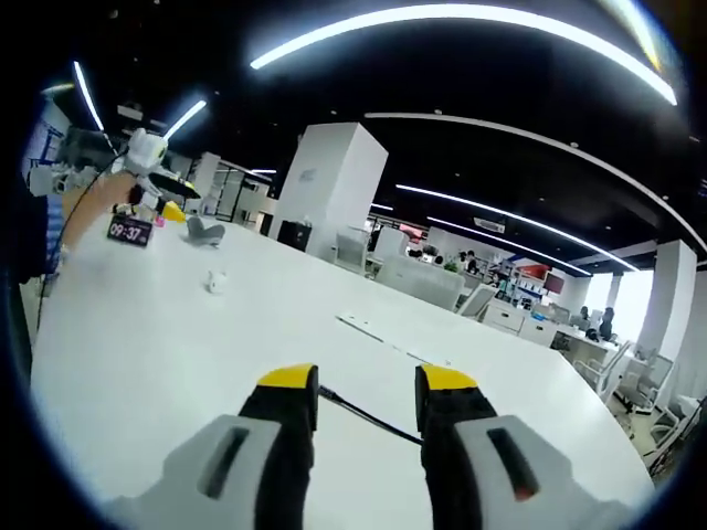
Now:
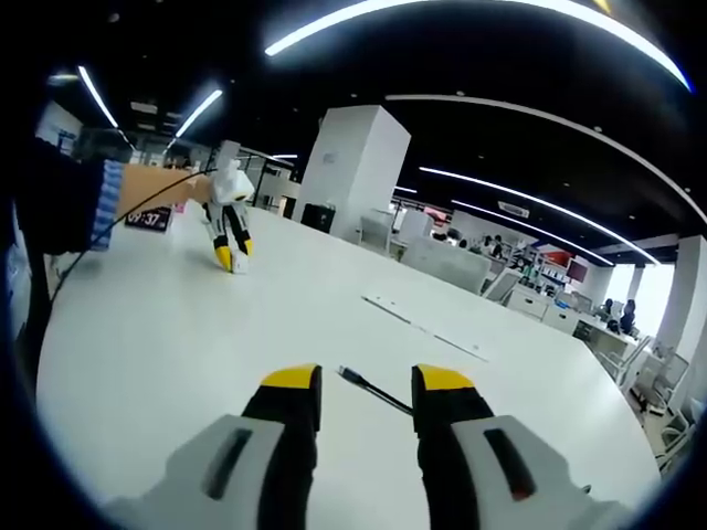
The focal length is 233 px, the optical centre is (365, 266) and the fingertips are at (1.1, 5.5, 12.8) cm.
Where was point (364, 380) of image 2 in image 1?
[338, 397]
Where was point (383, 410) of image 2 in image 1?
[360, 425]
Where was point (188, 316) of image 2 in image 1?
[170, 332]
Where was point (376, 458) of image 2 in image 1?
[355, 470]
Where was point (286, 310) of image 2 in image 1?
[263, 329]
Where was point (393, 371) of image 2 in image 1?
[367, 388]
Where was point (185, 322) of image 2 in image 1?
[167, 338]
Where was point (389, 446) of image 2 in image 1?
[368, 461]
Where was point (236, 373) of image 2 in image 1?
[218, 388]
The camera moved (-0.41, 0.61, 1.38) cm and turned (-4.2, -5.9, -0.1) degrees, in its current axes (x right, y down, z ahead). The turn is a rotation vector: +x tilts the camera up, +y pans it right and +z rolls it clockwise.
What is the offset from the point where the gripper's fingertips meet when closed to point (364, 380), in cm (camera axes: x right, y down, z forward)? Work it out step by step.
Match in image 1: (338, 397)
Lens distortion: too large to triangulate
Depth by eye ~ 23.6 cm
Right of the camera ~ -0.1 cm
Down from the camera ~ 12.7 cm
From the fingertips = (right, down, depth) - fingertips = (-0.1, 12.7, 23.6) - (1.1, 5.5, 12.8) = (-1.2, 7.2, 10.8) cm
Between the fingers? no
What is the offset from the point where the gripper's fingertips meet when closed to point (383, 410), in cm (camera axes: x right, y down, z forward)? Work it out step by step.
Match in image 1: (360, 425)
Lens distortion: too large to triangulate
Depth by eye ~ 20.2 cm
Right of the camera ~ 1.8 cm
Down from the camera ~ 14.5 cm
From the fingertips = (right, down, depth) - fingertips = (1.8, 14.5, 20.2) - (1.1, 5.5, 12.8) = (0.7, 9.0, 7.4) cm
Between the fingers? no
